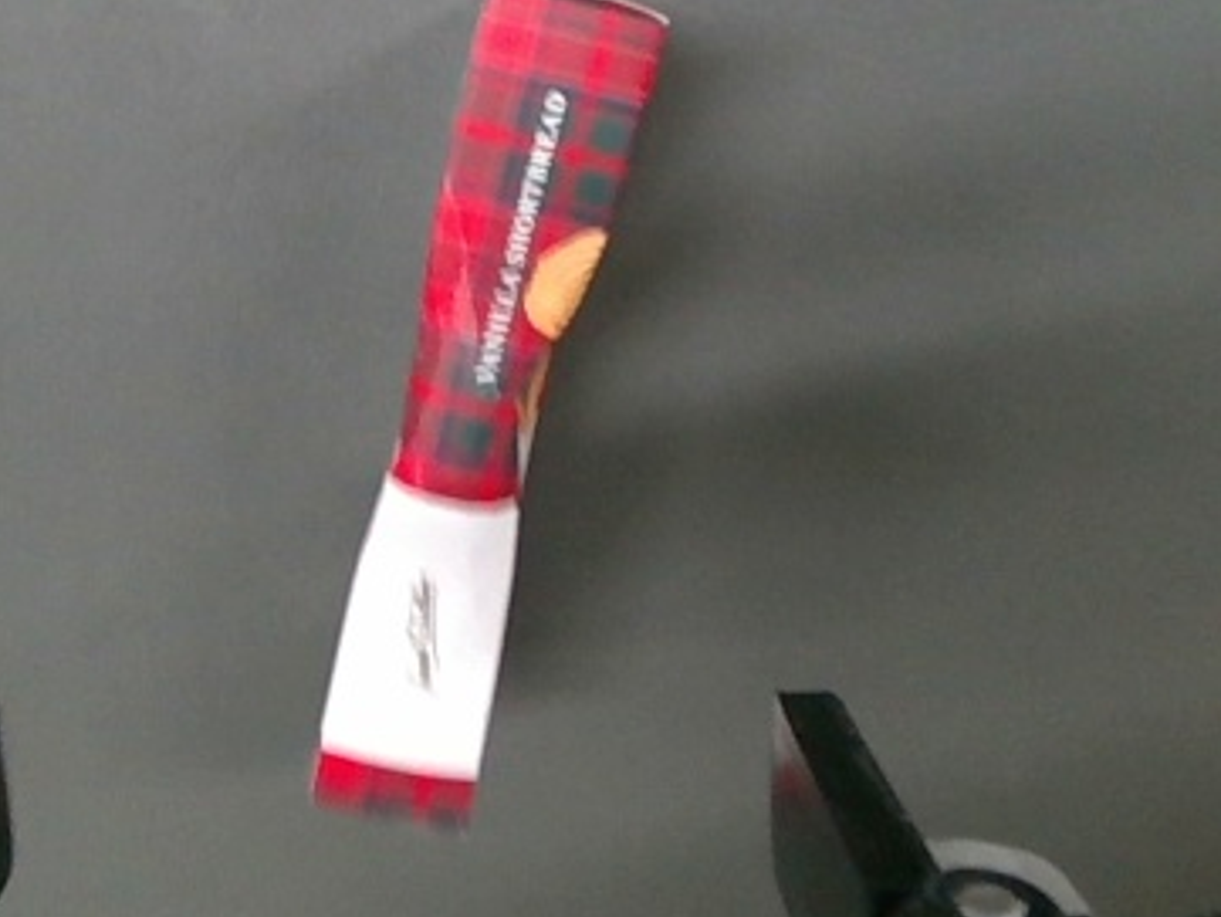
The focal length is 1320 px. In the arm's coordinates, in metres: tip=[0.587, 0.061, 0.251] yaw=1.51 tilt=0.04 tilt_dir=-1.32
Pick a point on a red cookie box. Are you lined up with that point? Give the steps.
Red cookie box: pixel (485, 397)
Going straight down, the gripper lands at: (444, 402)
Offset right in the picture ≈ 0.010 m
Offset up in the picture ≈ 0.001 m
Picture right, in the arm's axes = (cos(yaw), sin(yaw)) = (cos(1.51), sin(1.51)) = (0.061, 0.998)
Picture up, in the arm's axes = (-sin(yaw), cos(yaw)) = (-0.998, 0.061)
Move = offset right × picture right + offset up × picture up = 0.010 × (0.061, 0.998) + 0.001 × (-0.998, 0.061) = (0.000, 0.010) m
Target = tip + move = (0.587, 0.061) + (0.000, 0.010) = (0.587, 0.071) m
Distance to move = √(0.000² + 0.010²) = 0.010 m
Lined up (within 0.02 m)? 0.010 < 0.02, so yes
